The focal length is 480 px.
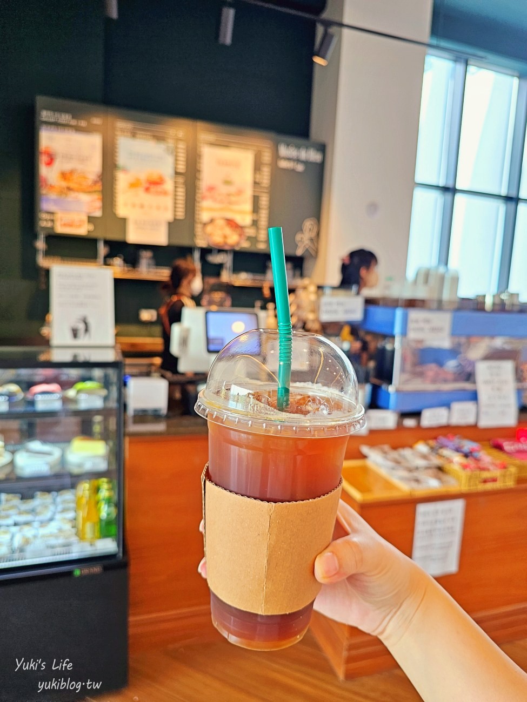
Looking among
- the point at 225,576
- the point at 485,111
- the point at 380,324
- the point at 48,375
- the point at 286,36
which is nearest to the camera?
the point at 225,576

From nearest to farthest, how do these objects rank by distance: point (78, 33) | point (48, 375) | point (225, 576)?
point (225, 576) → point (48, 375) → point (78, 33)

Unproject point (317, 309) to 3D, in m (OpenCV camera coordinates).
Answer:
(0.28, -0.22, 2.50)

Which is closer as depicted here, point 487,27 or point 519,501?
point 519,501

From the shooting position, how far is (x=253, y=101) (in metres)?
5.41

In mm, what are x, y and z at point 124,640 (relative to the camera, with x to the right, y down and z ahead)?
(-586, 1222, 2041)

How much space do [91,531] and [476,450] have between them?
72.1 inches

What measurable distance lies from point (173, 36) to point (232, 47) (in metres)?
0.63

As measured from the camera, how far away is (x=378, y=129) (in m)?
5.17

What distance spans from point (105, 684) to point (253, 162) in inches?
176

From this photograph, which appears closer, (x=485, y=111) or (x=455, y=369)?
(x=455, y=369)

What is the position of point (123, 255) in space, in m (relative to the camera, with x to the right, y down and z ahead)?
(-1.46, -1.00, 5.06)

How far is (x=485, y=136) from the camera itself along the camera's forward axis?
253 inches

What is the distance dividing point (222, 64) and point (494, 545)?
5.22 m

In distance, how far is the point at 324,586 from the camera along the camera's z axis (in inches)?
46.1

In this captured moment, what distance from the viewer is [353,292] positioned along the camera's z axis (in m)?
2.53

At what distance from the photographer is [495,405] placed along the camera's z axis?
255cm

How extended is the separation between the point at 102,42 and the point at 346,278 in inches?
145

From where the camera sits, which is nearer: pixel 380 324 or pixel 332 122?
pixel 380 324

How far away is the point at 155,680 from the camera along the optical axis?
2109mm

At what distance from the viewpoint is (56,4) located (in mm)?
4492

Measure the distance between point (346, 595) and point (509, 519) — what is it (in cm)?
159

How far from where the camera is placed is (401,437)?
2.46 metres
